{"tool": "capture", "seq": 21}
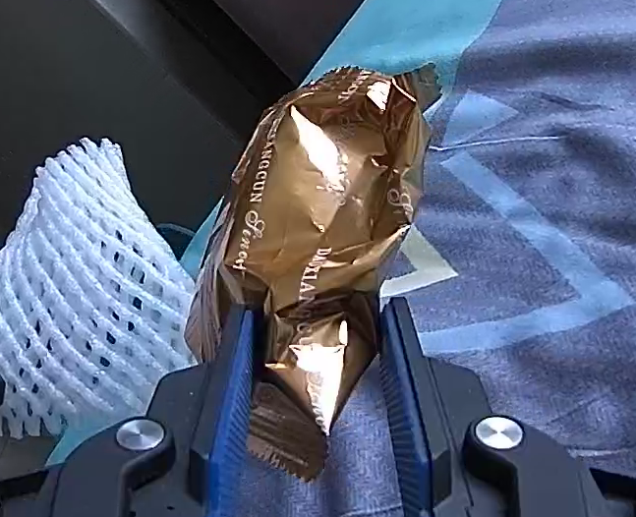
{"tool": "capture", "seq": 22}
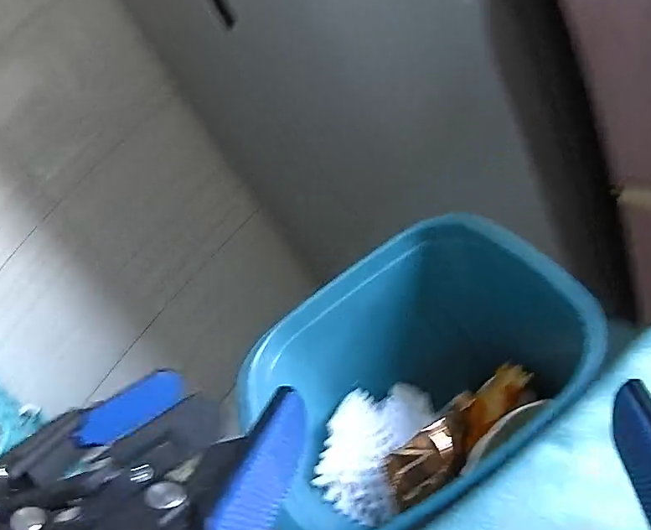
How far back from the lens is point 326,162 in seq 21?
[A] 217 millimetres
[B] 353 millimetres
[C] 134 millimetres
C

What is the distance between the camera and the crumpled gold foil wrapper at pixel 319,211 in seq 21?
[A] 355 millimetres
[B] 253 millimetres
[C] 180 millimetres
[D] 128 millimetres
D

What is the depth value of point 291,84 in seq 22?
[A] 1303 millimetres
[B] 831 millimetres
B

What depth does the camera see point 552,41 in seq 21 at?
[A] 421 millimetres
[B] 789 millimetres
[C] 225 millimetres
C

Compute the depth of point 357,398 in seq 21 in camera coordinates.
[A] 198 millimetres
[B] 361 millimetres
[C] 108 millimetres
A

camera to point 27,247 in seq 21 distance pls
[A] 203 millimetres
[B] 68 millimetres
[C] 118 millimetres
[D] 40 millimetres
A

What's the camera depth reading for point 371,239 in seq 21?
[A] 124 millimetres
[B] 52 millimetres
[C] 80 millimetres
A

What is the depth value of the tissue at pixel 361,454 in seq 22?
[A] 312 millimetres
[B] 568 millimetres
A

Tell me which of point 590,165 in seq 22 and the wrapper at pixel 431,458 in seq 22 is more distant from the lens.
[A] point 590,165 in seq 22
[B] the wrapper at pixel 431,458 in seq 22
A

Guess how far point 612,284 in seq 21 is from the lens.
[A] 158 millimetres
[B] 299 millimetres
A

